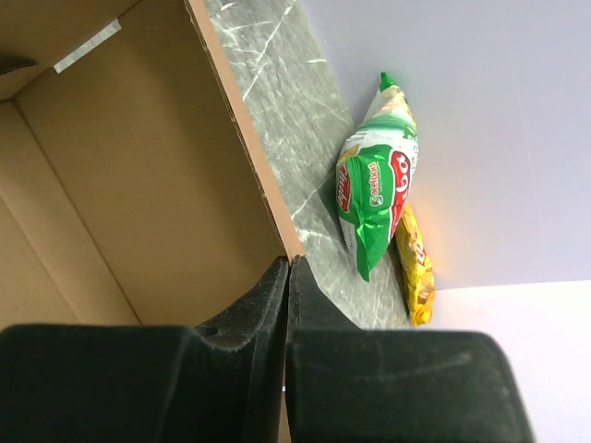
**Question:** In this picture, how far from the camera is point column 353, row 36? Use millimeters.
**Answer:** That's 533 mm.

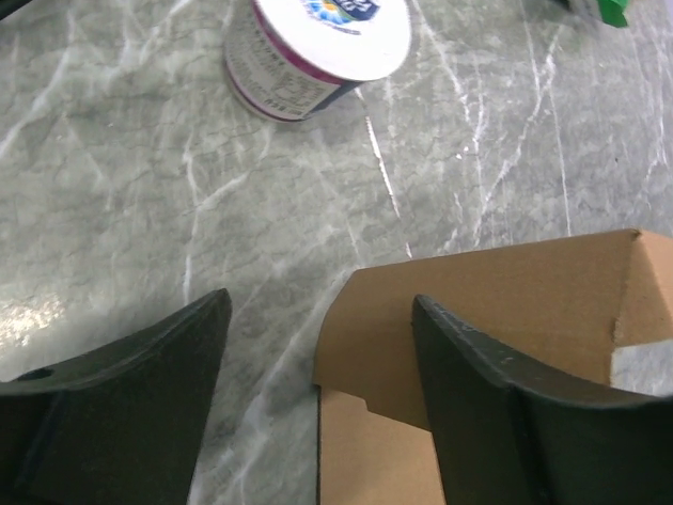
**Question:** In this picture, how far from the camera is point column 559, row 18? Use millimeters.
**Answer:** That's 397 mm.

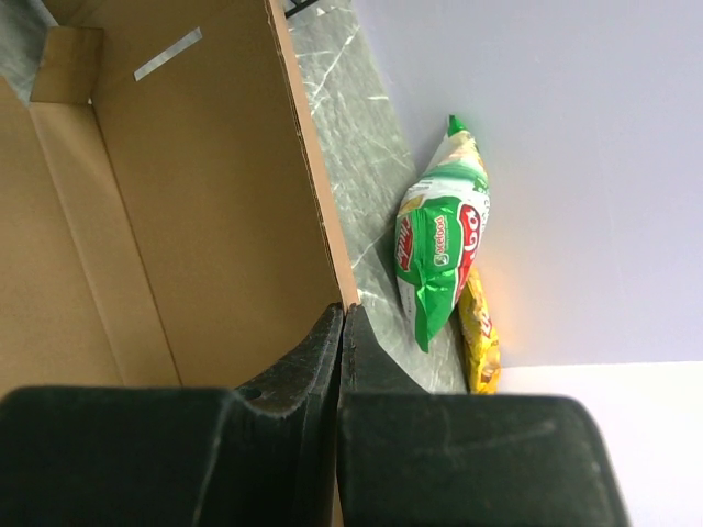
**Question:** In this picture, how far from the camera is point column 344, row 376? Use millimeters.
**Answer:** That's 85 mm.

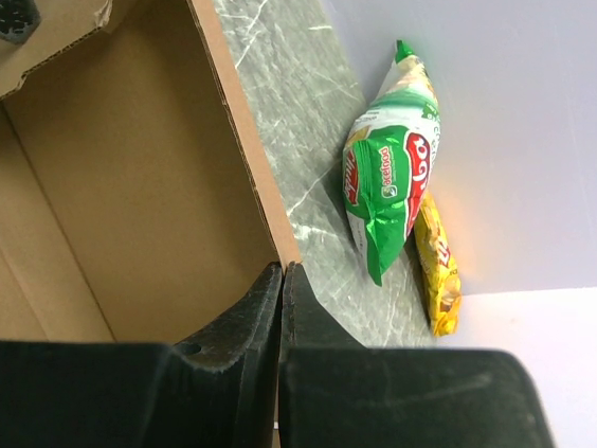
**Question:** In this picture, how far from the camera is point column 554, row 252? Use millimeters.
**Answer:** That's 647 mm.

